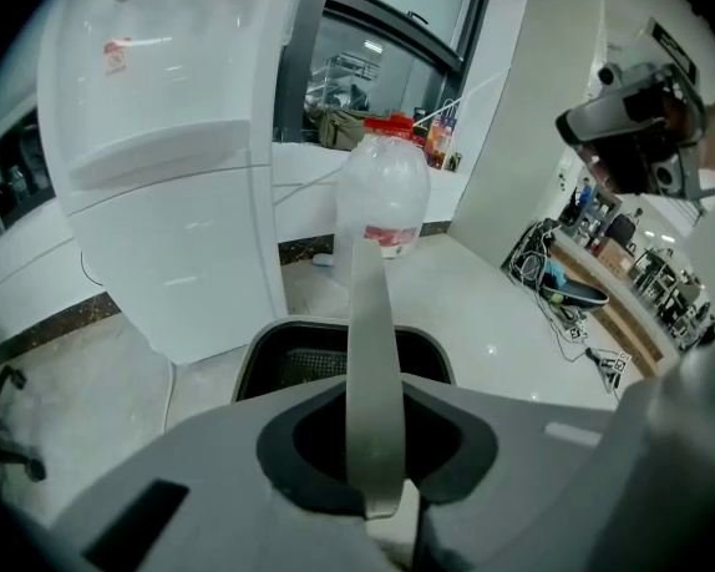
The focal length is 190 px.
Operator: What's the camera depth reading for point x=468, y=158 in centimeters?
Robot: 84 cm
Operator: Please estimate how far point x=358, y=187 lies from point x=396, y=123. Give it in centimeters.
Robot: 17 cm
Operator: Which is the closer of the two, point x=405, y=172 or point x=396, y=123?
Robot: point x=396, y=123
